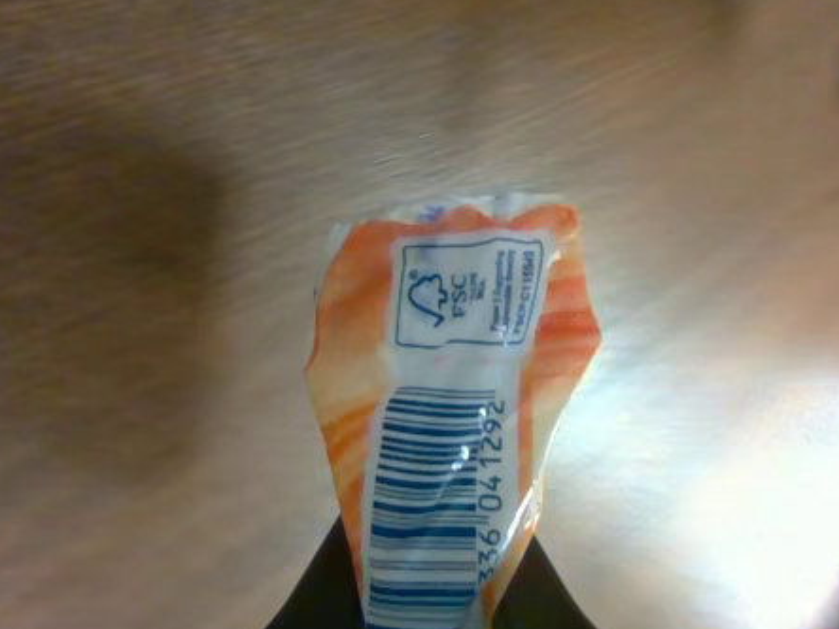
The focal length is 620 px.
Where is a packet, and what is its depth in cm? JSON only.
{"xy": [458, 337], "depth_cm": 6.7}
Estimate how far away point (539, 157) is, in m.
0.17
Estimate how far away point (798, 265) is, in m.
0.27
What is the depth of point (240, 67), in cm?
11.4
